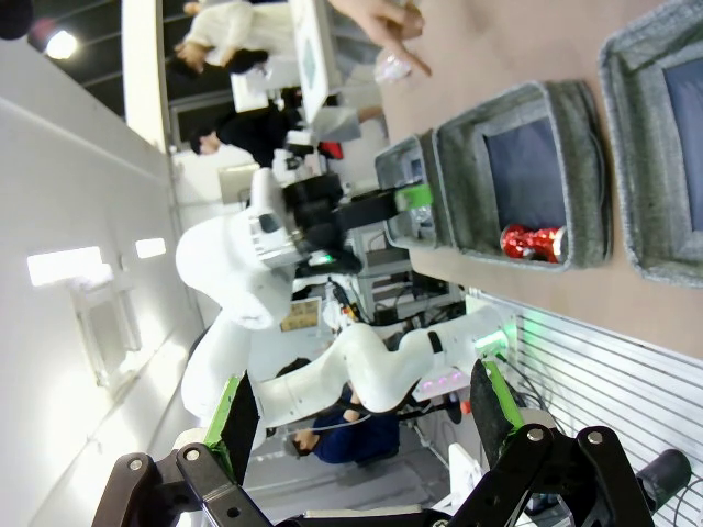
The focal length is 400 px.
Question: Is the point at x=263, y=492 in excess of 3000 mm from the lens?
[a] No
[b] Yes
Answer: [b] Yes

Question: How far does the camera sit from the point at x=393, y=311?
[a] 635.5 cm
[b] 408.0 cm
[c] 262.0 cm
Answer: [c] 262.0 cm

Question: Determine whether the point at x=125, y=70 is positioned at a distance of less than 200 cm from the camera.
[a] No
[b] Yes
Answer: [a] No

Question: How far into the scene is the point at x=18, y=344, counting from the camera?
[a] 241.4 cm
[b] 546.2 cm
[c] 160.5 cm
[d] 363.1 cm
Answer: [c] 160.5 cm

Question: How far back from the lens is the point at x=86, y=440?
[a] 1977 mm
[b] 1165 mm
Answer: [a] 1977 mm

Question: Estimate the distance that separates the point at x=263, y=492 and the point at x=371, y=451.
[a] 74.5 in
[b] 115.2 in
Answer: [a] 74.5 in

